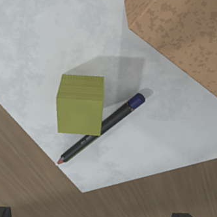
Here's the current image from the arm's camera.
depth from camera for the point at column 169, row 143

23.7 centimeters

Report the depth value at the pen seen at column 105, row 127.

21.3 centimeters

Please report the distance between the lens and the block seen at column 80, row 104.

17.0 centimeters

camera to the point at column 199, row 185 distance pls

27.5 centimeters

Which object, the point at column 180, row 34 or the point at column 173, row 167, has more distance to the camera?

the point at column 173, row 167

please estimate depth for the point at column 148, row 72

19.1 centimeters

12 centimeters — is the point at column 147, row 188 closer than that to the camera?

nope

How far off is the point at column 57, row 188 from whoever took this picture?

28.3 centimeters

